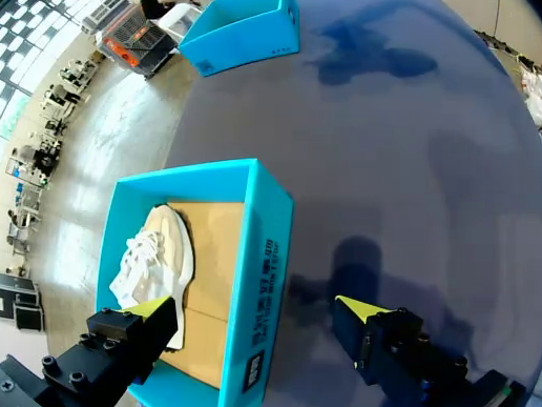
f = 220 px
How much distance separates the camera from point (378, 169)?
~0.330 metres.
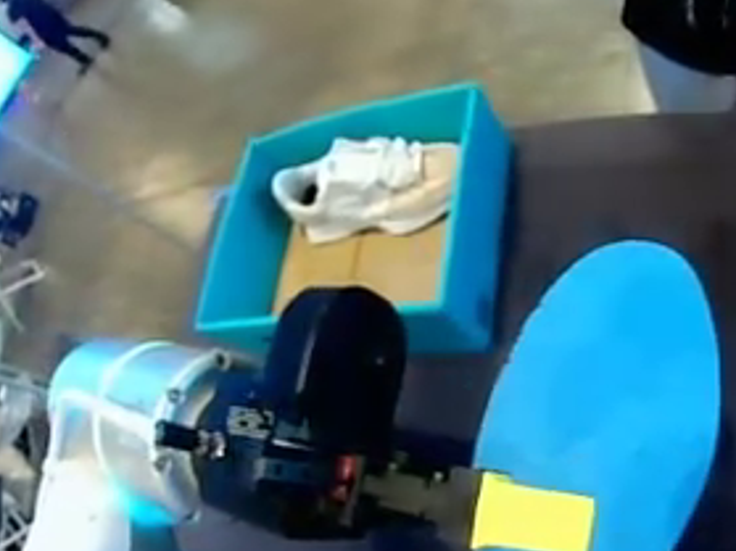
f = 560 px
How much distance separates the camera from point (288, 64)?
~2.738 metres.
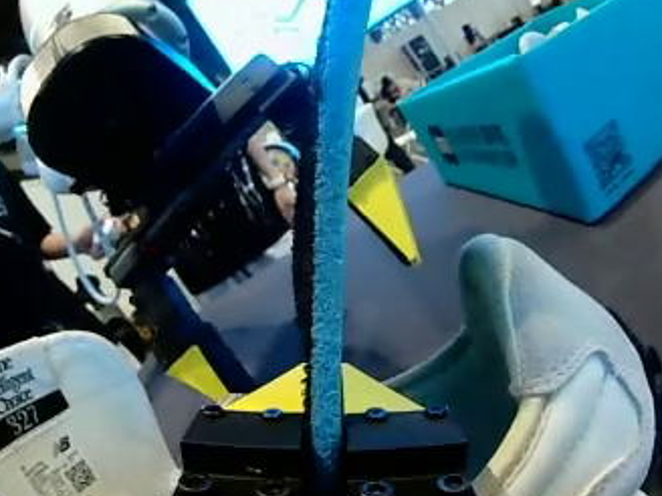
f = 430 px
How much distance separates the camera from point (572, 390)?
~0.081 metres.
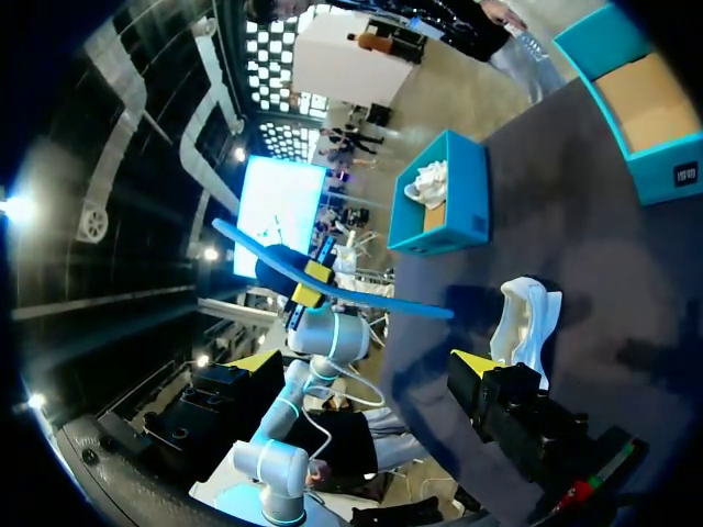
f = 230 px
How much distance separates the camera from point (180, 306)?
~4.648 metres.
